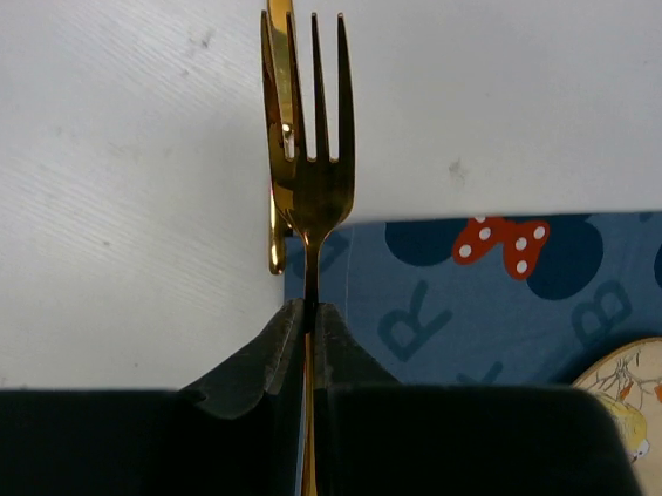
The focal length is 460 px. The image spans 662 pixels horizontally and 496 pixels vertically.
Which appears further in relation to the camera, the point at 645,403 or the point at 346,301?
the point at 645,403

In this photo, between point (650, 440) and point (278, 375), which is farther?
point (650, 440)

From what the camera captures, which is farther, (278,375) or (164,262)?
(164,262)

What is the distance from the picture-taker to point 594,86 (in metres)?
0.339

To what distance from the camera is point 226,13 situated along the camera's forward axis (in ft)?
0.920

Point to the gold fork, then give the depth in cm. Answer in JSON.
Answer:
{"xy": [316, 181], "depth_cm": 13.0}

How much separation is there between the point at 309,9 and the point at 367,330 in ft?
0.744

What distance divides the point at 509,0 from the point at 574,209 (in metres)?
0.163

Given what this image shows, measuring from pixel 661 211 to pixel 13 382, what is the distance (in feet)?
1.699

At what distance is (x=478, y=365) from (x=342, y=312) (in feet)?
0.432

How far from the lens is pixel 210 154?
0.984 feet

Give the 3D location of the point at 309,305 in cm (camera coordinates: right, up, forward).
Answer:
(-0.6, -1.8, 14.1)

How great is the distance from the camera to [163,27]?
0.276 meters

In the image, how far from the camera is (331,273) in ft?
1.095

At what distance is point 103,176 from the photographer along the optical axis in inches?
11.46

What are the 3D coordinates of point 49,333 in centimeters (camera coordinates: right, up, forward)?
(-19.4, -5.9, 31.1)

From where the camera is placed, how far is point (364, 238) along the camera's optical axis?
1.092ft

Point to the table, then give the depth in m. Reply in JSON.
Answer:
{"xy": [100, 145], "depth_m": 0.286}

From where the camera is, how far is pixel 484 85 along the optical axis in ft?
1.060
